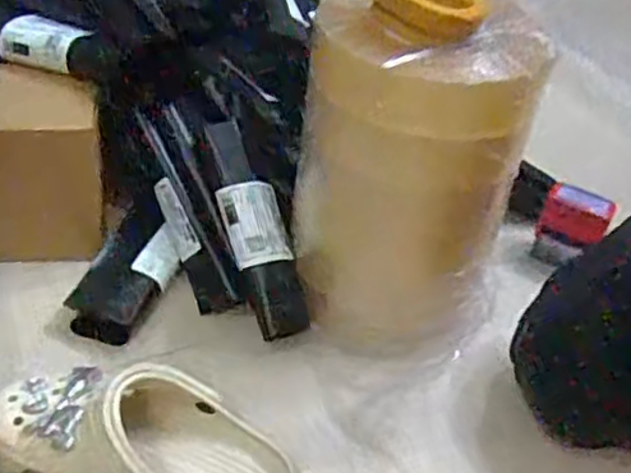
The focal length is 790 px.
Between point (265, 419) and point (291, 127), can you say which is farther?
point (291, 127)

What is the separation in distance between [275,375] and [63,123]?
290mm

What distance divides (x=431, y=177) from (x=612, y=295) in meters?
0.21

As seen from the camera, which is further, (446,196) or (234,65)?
(234,65)

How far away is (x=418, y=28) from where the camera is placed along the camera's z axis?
22.77 inches

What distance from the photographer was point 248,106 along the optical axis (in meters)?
0.74

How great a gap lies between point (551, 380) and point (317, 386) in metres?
0.20

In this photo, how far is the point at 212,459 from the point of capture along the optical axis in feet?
1.90

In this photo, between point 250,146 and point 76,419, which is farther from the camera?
point 250,146

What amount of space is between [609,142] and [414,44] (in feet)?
3.17

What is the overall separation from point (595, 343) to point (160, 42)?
0.48 metres

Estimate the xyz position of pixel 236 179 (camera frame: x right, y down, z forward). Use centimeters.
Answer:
(-7.5, -5.4, 74.4)

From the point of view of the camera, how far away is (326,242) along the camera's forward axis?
695 mm

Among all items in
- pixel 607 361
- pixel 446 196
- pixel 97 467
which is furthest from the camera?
pixel 607 361

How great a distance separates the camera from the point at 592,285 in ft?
2.26

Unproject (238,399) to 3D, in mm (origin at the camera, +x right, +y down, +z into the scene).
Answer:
(-64, 133, 656)

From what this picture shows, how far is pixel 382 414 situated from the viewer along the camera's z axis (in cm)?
66.7

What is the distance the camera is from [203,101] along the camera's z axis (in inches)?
29.17

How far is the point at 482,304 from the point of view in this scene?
718 mm

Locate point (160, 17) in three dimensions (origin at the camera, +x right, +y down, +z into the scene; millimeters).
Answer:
(-157, -221, 779)

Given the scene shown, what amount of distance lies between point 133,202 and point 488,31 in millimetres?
360

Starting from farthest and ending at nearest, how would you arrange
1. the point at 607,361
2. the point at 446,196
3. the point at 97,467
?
the point at 607,361, the point at 446,196, the point at 97,467

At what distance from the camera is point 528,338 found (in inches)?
27.40
